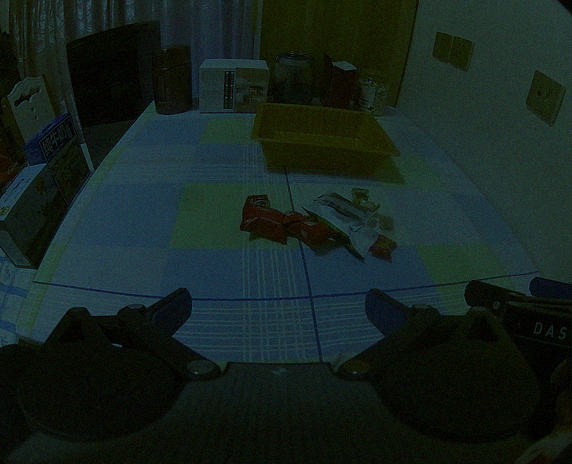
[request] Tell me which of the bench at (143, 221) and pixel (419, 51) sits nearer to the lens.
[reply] the bench at (143, 221)
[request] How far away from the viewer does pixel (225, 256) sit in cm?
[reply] 32.9 centimetres
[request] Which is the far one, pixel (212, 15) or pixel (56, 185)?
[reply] pixel (212, 15)
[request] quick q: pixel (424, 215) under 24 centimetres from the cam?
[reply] no
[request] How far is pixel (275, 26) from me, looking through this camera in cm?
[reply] 63.2 centimetres
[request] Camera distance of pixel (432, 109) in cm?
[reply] 65.5 centimetres
